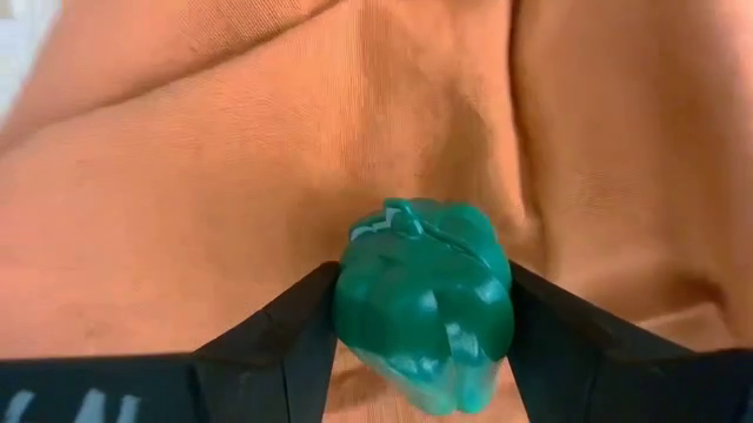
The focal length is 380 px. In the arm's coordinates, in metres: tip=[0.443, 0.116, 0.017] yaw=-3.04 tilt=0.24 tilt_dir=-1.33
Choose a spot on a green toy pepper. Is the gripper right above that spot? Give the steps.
Green toy pepper: pixel (425, 302)
Where the gripper would land: (421, 276)
Gap right in the picture ≈ -0.001 m
Gap up in the picture ≈ 0.003 m
Picture right, in the arm's axes = (cos(yaw), sin(yaw)) = (cos(-3.04), sin(-3.04)) = (-0.995, -0.101)
Picture up, in the arm's axes = (-sin(yaw), cos(yaw)) = (0.101, -0.995)
Move = gap right × picture right + gap up × picture up = -0.001 × (-0.995, -0.101) + 0.003 × (0.101, -0.995) = (0.001, -0.003) m
Goal = tip + move = (0.443, 0.116) + (0.001, -0.003) = (0.444, 0.113) m
Distance to move = √(0.001² + (-0.003)²) = 0.003 m
Lined up (within 0.02 m)? 0.003 < 0.02, so yes
